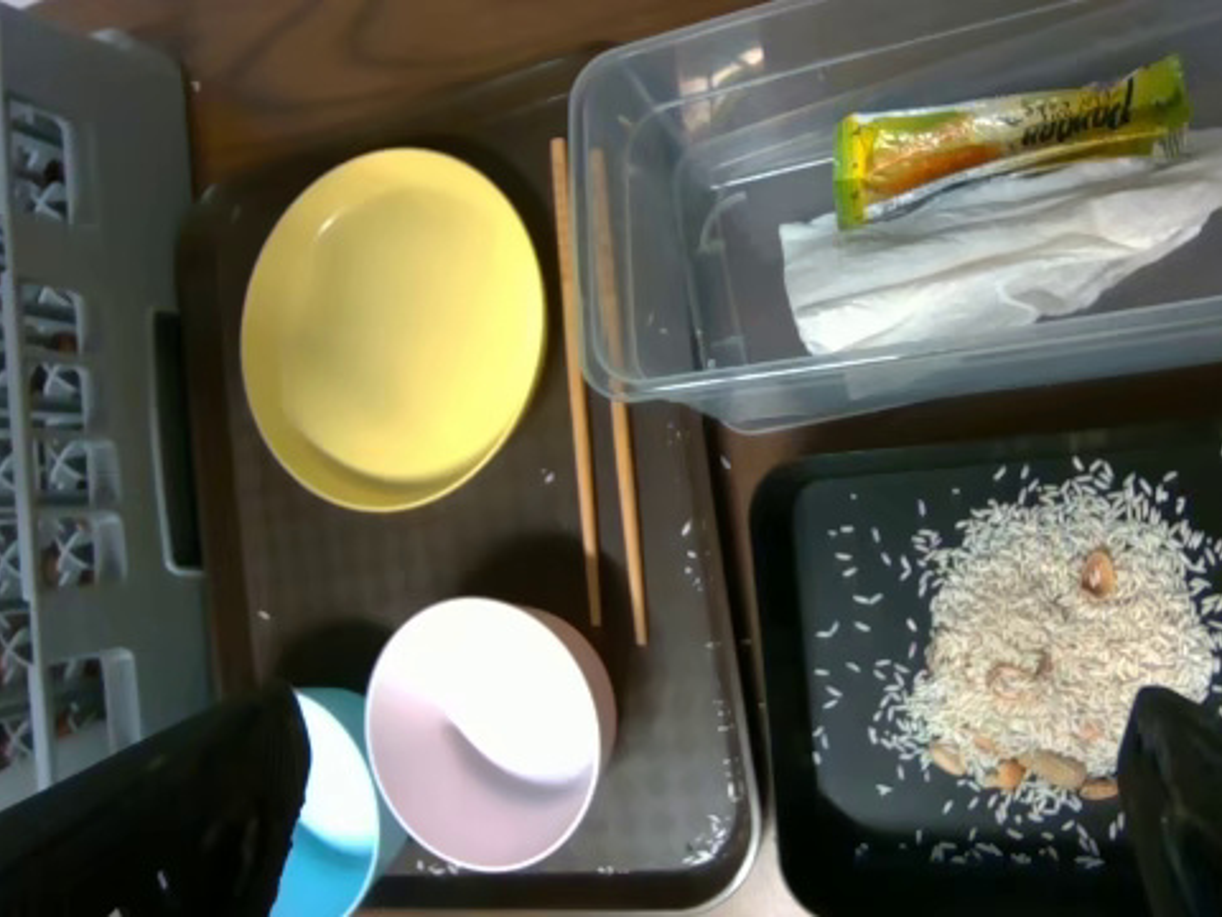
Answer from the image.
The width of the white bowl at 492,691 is 10.8 cm.
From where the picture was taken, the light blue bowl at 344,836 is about 43.6 cm away.
